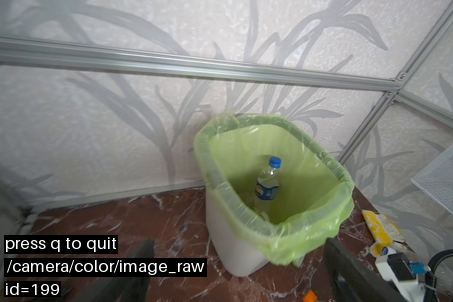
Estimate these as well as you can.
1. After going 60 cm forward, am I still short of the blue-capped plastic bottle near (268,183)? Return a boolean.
false
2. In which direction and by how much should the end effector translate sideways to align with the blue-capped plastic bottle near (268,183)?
right: 8.1 cm
